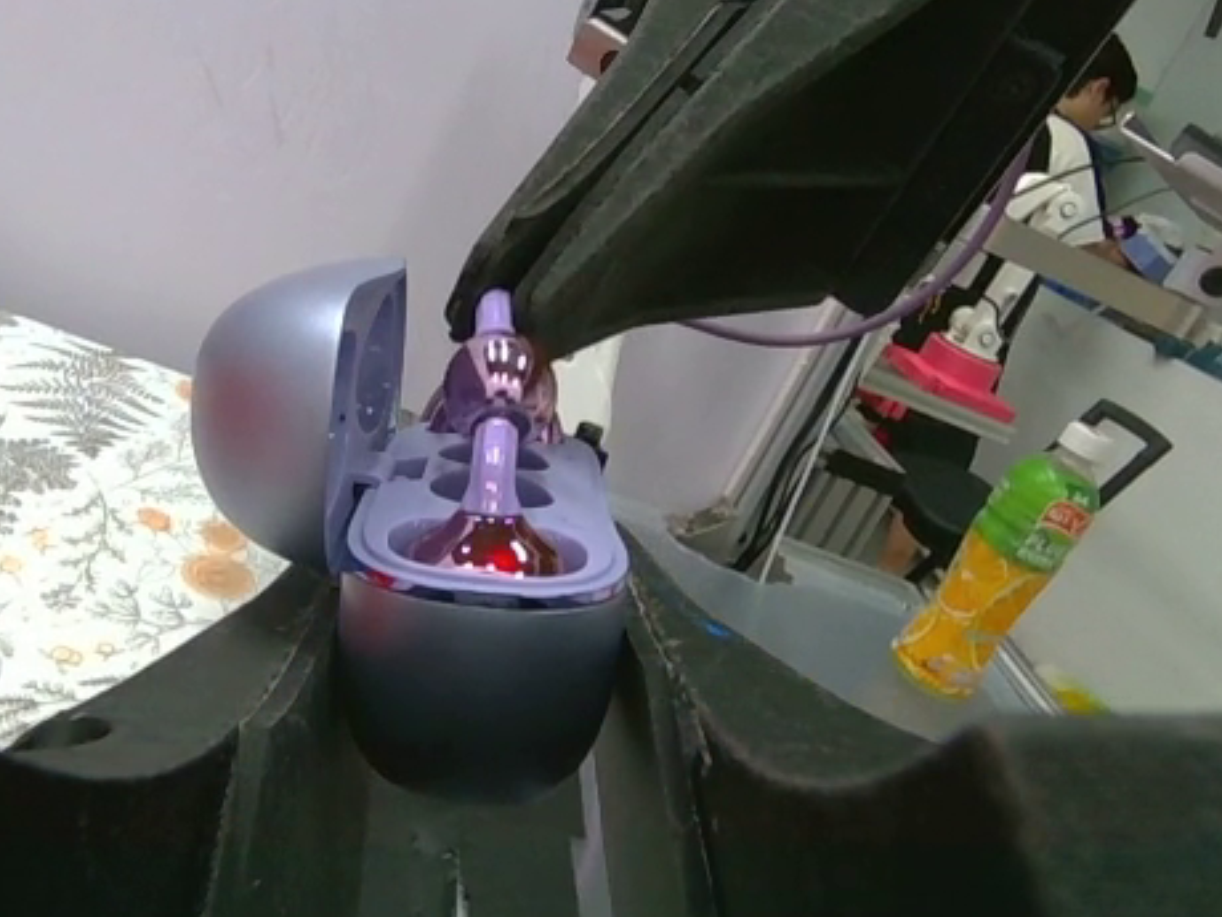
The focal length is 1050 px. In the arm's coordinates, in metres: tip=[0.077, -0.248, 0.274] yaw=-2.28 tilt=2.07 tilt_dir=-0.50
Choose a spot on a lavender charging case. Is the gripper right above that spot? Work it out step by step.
Lavender charging case: at (476, 679)
Going straight down, the gripper lands at: (484, 537)
Offset right in the picture: about -0.006 m
Offset up in the picture: about -0.059 m
Picture right, in the arm's axes = (cos(yaw), sin(yaw)) = (cos(-2.28), sin(-2.28)) = (-0.651, -0.759)
Picture up, in the arm's axes = (-sin(yaw), cos(yaw)) = (0.759, -0.651)
Move = offset right * picture right + offset up * picture up = -0.006 * (-0.651, -0.759) + (-0.059) * (0.759, -0.651) = (-0.041, 0.043) m
New position = tip + move = (0.077, -0.248) + (-0.041, 0.043) = (0.036, -0.205) m
Distance to move = sqrt((-0.041)^2 + 0.043^2) = 0.059 m
Lined up (within 0.02 m)? 0.059 >= 0.02, so no
